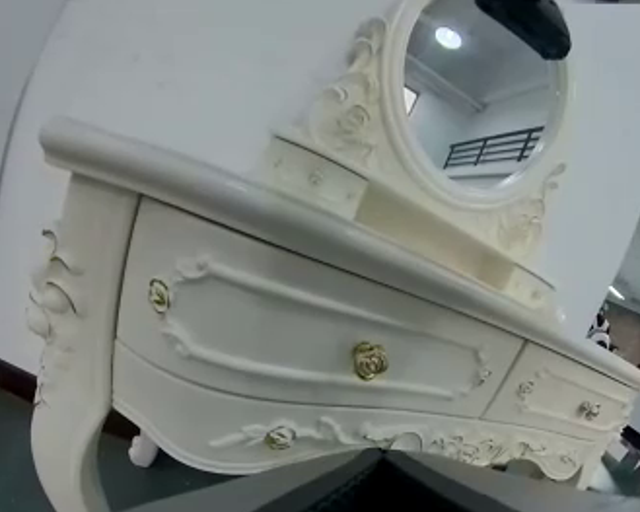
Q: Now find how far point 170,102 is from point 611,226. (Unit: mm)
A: ~1345 millimeters
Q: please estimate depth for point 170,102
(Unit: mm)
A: ~579 millimeters
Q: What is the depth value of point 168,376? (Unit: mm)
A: ~213 millimeters
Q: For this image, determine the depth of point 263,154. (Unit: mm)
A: ~481 millimeters
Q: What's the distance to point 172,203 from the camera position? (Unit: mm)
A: ~194 millimeters
